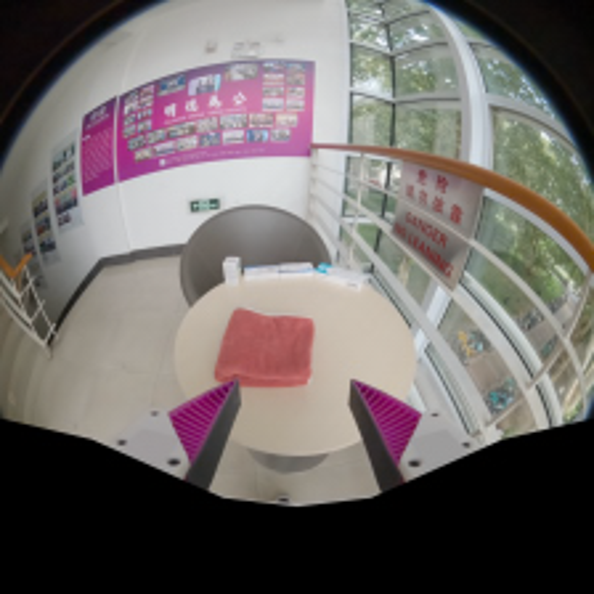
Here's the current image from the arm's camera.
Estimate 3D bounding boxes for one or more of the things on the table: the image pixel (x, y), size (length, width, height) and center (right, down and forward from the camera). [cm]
1. red folded towel: [255, 351], [18.5, 16.7, 4.8], [-6.3, 11.1, 46.9] cm

